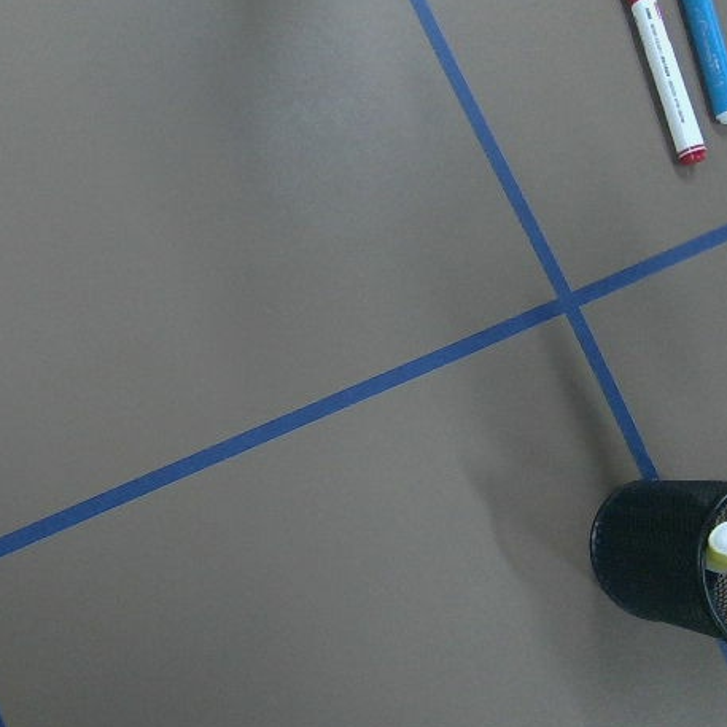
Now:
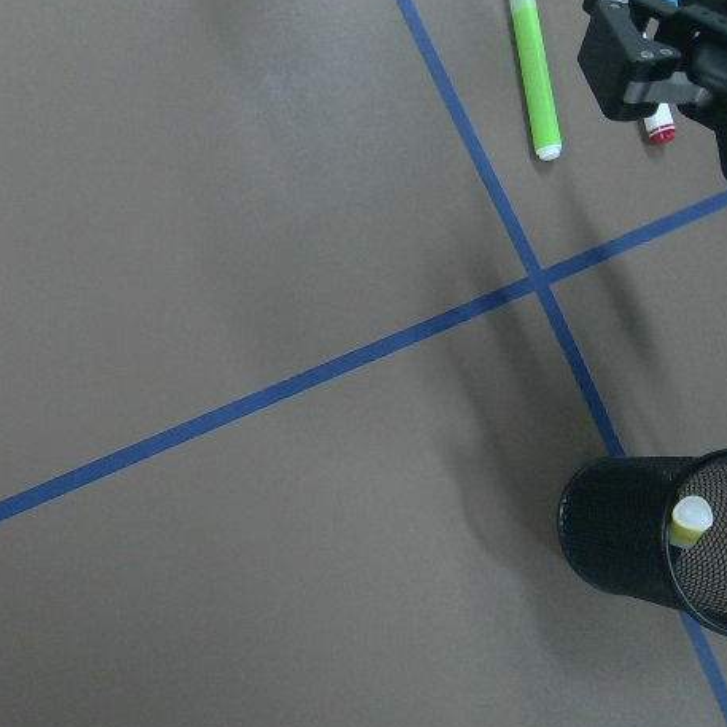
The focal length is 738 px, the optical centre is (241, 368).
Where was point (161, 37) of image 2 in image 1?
[189, 66]
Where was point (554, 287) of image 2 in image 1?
[584, 309]
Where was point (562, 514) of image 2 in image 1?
[594, 539]
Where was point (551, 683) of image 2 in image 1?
[584, 710]
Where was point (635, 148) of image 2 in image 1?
[665, 169]
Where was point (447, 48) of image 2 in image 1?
[474, 71]
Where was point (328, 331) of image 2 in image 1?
[355, 354]
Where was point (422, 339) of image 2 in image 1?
[450, 362]
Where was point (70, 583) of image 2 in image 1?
[101, 604]
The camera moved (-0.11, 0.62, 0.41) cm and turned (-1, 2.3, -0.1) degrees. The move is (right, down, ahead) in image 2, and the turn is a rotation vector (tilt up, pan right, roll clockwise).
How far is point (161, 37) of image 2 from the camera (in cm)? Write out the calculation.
Match in image 1: (189, 66)
Lens distortion: small
With the camera's turn undone = (189, 66) rotated by (1, -2.3, 0.1) degrees = (159, 50)
Parallax in y = 50 − 37 = 13 px
Pixels from centre = 50 − 368 = -318 px
Depth = (focal length × move down − pixels from centre × move ahead) / parallax = (738 × 0.62 − (-318) × 0.41) / 13 = (457.56 − (-130.38)) / 13 = 587.94 / 13 = 45.2 cm
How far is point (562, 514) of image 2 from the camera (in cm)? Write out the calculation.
Match in image 1: (594, 539)
Lens distortion: small
With the camera's turn undone = (594, 539) rotated by (1, -2.3, 0.1) degrees = (557, 523)
Parallax in y = 523 − 514 = 9 px, too small to triangulate
Depth by eye ≈ 44.1 cm
